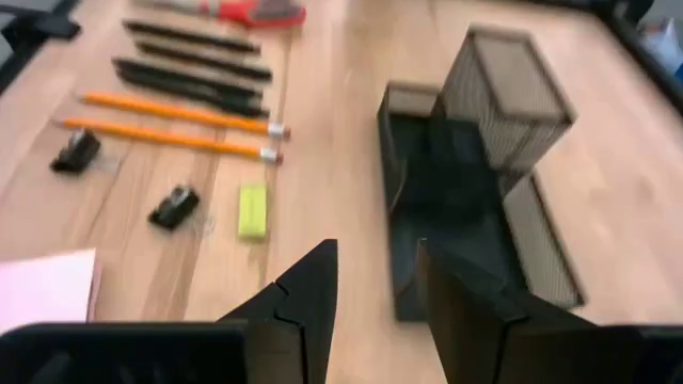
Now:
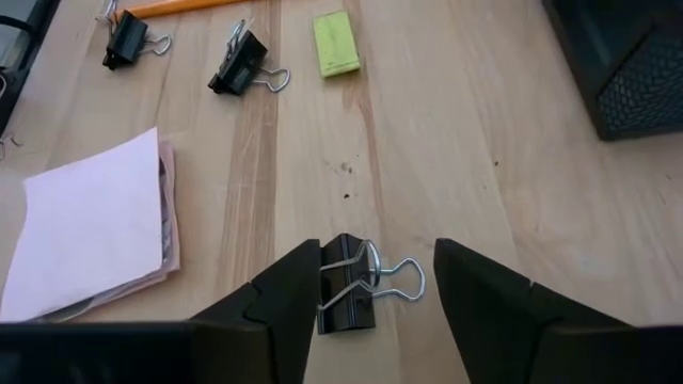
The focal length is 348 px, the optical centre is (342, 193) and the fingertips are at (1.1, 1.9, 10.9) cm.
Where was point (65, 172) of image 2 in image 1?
[5, 268]
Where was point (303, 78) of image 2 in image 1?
[223, 230]
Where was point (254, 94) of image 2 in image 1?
[182, 232]
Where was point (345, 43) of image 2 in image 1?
[259, 215]
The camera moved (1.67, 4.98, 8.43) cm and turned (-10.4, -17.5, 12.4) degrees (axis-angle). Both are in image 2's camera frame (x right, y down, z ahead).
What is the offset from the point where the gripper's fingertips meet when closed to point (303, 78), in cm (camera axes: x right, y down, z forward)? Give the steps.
Same point in image 1: (223, 230)
Lens distortion: small
Without the rotation = (223, 230) rotated by (10.4, 17.5, -12.4) degrees = (337, 179)
Parallax in y = 179 - 78 = 101 px
Pixels from centre = 179 - 193 = -14 px
Depth = (focal length * move down - pixels from centre * move ahead) / parallax = (348 * 4.98 - (-14) * 8.43) / 101 = (1733.04 - (-118.02)) / 101 = 1851.06 / 101 = 18.3 cm
Right of the camera = (x - centre x) * depth / focal length = (303 - 342) * 18.3 / 348 = -2.1 cm
Down from the camera = (y - centre y) * depth / focal length = (78 - 193) * 18.3 / 348 = -6.0 cm
Offset = (right, down, depth) - fingertips = (-2.1, -6.0, 18.3) - (1.1, 1.9, 10.9) = (-3.2, -7.9, 7.4) cm
Would the fingertips close on that exact spot? no
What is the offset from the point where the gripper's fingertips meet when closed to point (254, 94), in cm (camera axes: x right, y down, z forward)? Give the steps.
Same point in image 1: (182, 232)
Lens distortion: small
Without the rotation = (182, 232) rotated by (10.4, 17.5, -12.4) degrees = (303, 188)
Parallax in y = 188 - 94 = 94 px
Pixels from centre = 188 - 193 = -5 px
Depth = (focal length * move down - pixels from centre * move ahead) / parallax = (348 * 4.98 - (-5) * 8.43) / 94 = (1733.04 - (-42.15)) / 94 = 1775.19 / 94 = 18.9 cm
Right of the camera = (x - centre x) * depth / focal length = (254 - 342) * 18.9 / 348 = -4.8 cm
Down from the camera = (y - centre y) * depth / focal length = (94 - 193) * 18.9 / 348 = -5.4 cm
Offset = (right, down, depth) - fingertips = (-4.8, -5.4, 18.9) - (1.1, 1.9, 10.9) = (-5.9, -7.3, 8.0) cm
Would the fingertips close on that exact spot? no
